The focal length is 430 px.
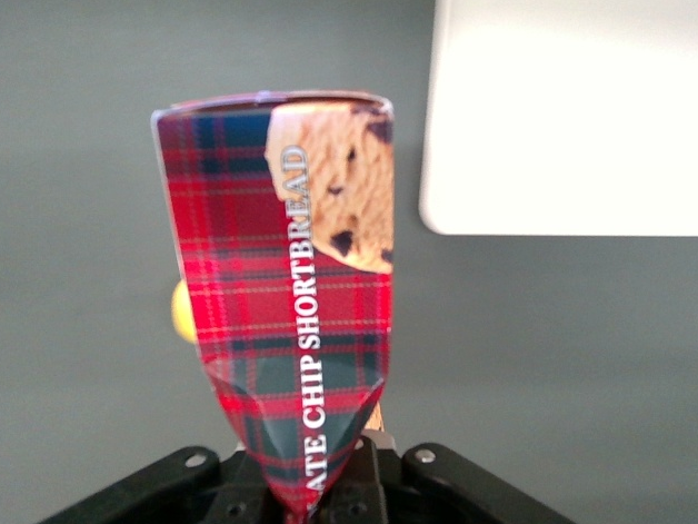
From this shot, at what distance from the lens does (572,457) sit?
1.999 ft

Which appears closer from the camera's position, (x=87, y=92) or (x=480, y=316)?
(x=87, y=92)

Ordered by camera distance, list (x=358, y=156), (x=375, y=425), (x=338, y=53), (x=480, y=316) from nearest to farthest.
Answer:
(x=358, y=156) → (x=375, y=425) → (x=338, y=53) → (x=480, y=316)

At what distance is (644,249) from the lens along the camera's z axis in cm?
50.4

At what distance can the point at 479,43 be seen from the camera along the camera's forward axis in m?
0.418

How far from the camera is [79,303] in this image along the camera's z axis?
1.592 ft

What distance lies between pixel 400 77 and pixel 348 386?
0.394 meters

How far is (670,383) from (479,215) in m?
0.367

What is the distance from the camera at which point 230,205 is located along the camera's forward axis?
8.0cm

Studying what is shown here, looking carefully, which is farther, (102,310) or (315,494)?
(102,310)

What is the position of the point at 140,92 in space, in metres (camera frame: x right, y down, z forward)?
(-0.201, -0.163, 0.415)

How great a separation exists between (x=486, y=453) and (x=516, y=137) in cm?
42.6

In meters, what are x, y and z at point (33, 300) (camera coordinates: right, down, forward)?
(-0.354, 0.044, 0.483)

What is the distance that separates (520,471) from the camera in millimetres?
615

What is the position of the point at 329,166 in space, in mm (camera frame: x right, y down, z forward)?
(-4, -17, 79)

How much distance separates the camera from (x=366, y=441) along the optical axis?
0.383 ft

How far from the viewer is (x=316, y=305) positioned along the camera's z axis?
0.086 metres

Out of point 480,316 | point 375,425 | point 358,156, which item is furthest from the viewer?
point 480,316

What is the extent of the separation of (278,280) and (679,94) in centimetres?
53.9

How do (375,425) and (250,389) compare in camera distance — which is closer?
(250,389)

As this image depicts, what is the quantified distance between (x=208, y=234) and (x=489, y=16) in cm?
43.3

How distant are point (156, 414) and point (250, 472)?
51.2 cm

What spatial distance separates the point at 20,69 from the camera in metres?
0.404
